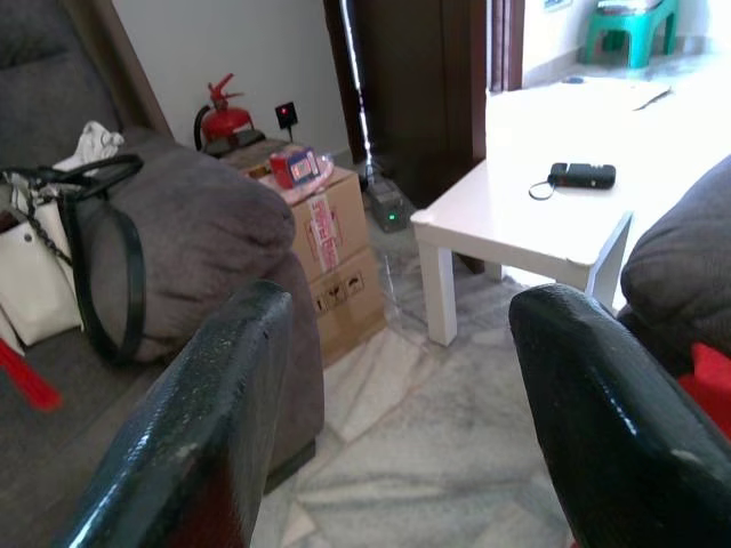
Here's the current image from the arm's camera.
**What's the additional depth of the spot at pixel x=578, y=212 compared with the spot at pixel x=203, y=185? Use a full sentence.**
How much farther the spot at pixel x=578, y=212 is than the spot at pixel x=203, y=185 from the camera: 228 millimeters.

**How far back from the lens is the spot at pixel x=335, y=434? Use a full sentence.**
Along the camera's viewing axis, the spot at pixel x=335, y=434 is 967 millimeters out.

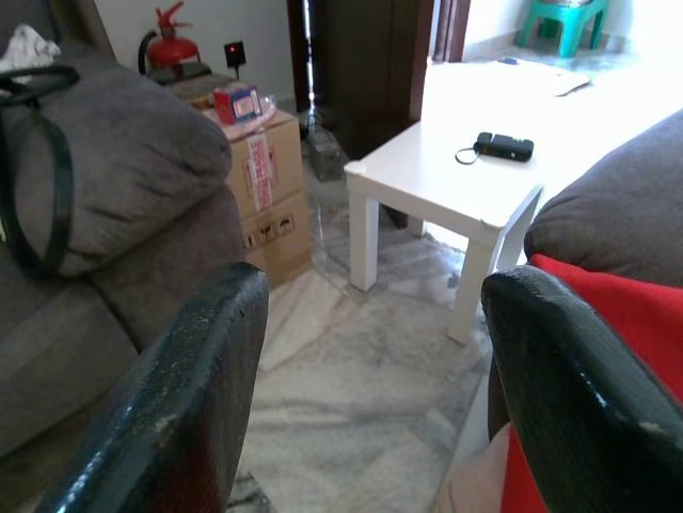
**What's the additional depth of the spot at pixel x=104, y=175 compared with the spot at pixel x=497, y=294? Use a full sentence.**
How much farther the spot at pixel x=104, y=175 is than the spot at pixel x=497, y=294 from the camera: 416 millimeters.

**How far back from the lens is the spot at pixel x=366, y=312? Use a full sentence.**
Along the camera's viewing axis, the spot at pixel x=366, y=312 is 1066 millimeters out.

